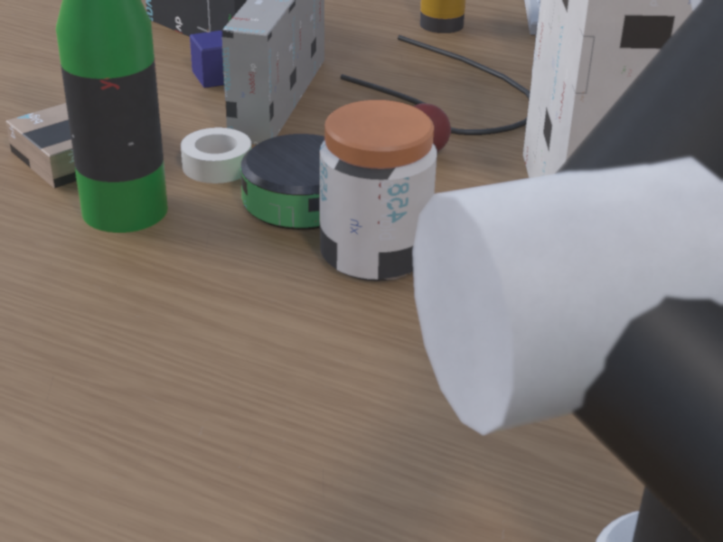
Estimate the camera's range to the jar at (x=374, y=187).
Looks like 67.8 cm.
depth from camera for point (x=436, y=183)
Point (x=436, y=183) sits about 83.1 cm away.
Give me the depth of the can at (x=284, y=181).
Estimated at 75.9 cm.
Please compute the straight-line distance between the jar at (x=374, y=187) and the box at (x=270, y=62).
approx 20.8 cm
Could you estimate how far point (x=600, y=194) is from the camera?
Estimated at 25.1 cm.
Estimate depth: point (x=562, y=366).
24.0 cm, roughly.
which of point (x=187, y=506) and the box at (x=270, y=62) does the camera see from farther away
Looks like the box at (x=270, y=62).
